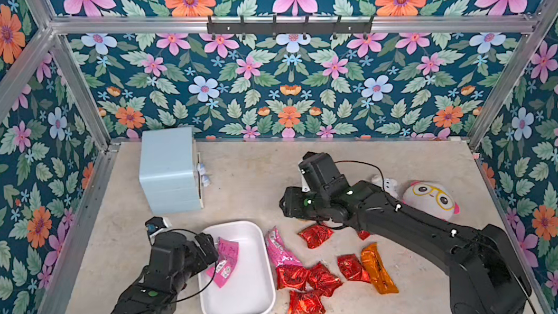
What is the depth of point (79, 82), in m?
1.075
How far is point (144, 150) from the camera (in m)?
0.986
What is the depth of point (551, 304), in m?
0.937
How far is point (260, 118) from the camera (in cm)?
120.3
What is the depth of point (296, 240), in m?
1.001
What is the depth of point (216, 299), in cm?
90.3
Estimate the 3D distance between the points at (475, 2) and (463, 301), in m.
0.749
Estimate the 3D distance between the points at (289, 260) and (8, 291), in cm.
62.6
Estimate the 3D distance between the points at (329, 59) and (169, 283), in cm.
71.4
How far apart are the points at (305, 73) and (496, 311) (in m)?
0.769
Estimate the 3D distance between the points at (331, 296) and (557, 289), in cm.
54.6
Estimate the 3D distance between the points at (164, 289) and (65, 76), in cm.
69.8
